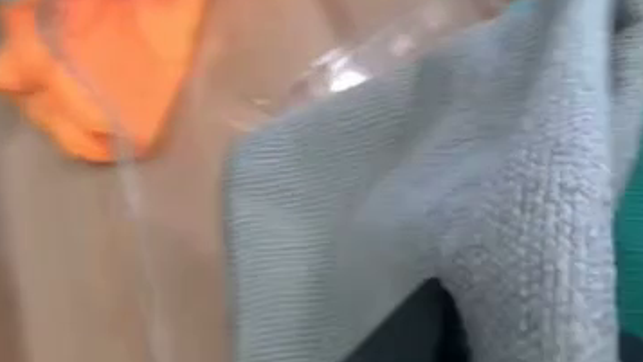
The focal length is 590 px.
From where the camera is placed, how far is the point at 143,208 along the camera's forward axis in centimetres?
32.5

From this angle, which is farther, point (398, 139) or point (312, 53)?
point (312, 53)

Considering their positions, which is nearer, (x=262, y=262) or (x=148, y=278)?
(x=262, y=262)

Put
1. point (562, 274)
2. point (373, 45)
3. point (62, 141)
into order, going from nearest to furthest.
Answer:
point (562, 274), point (373, 45), point (62, 141)

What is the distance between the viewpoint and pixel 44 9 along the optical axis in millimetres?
389

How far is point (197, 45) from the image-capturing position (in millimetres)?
348

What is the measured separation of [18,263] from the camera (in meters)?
0.36

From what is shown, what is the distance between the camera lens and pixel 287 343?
0.531ft

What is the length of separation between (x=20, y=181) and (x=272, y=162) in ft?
0.87

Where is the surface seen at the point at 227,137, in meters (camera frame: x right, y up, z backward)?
(-0.045, 0.022, -0.310)

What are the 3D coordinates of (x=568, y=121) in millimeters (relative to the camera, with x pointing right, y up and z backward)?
(39, 9, -87)

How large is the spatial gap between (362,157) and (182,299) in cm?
15.9

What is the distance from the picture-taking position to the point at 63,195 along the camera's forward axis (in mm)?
364

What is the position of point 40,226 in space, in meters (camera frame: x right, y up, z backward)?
(-0.156, -0.026, -0.365)

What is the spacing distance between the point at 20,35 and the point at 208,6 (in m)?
0.13

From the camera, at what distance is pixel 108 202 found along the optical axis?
341 millimetres

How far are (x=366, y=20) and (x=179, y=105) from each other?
115mm

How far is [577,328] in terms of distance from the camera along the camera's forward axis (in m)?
0.07

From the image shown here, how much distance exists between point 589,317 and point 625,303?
0.07 m

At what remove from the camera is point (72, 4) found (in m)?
0.38

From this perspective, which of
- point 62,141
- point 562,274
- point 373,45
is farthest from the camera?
point 62,141

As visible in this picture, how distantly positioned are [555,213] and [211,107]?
10.49 inches

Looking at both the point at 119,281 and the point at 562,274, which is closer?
the point at 562,274
